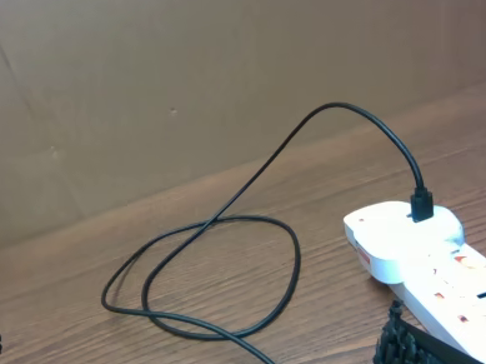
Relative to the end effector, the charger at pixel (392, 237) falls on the right.
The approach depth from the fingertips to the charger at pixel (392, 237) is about 7.3 in.
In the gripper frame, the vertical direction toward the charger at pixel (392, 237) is down.
